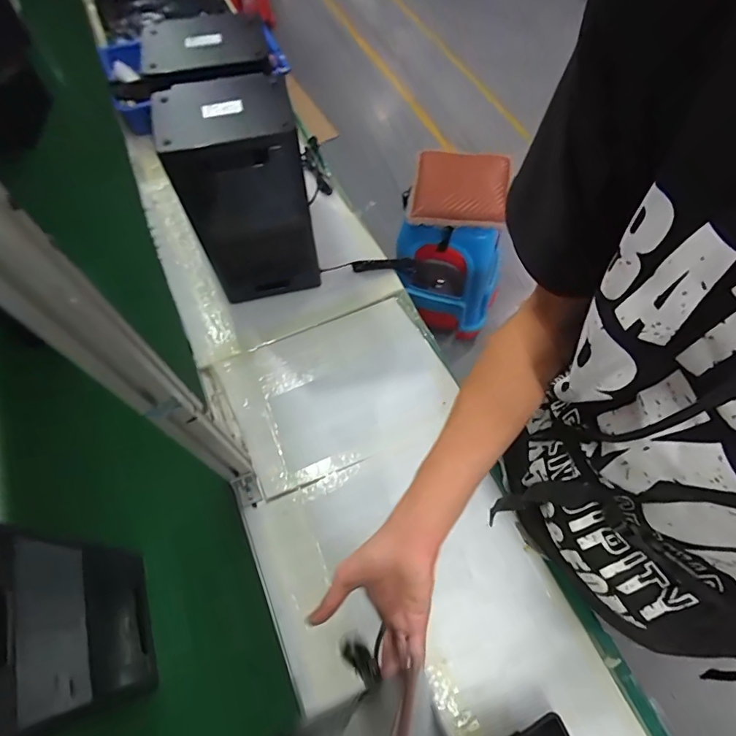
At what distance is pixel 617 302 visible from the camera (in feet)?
0.845

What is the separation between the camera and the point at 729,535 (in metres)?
0.273

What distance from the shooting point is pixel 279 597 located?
2.174ft

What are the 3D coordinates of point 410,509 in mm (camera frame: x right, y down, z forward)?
(42, 138, 440)

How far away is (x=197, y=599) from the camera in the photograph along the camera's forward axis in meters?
0.662

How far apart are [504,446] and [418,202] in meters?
1.018

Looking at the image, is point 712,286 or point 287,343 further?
point 287,343

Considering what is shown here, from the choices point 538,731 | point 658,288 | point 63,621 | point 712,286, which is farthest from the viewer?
point 538,731

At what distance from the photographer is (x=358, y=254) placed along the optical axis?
1090 mm

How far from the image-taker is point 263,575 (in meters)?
0.674

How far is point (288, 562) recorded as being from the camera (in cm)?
68.4

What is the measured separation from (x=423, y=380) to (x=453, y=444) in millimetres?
397

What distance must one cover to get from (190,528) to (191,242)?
24.30 inches

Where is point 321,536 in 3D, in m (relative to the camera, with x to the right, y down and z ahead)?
(-0.073, 0.265, 0.707)

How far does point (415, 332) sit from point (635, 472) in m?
0.602

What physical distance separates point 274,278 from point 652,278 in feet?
2.370

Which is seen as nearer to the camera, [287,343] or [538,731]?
[538,731]

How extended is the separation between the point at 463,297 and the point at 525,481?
115.3 centimetres

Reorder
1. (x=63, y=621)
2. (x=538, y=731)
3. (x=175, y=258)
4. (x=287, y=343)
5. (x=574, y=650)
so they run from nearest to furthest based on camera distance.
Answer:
(x=63, y=621)
(x=538, y=731)
(x=574, y=650)
(x=287, y=343)
(x=175, y=258)

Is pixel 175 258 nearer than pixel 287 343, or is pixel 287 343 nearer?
pixel 287 343

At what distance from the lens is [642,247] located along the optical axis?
229mm

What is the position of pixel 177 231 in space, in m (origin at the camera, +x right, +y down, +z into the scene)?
(-0.426, -0.305, 1.002)

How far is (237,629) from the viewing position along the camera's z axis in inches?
26.72
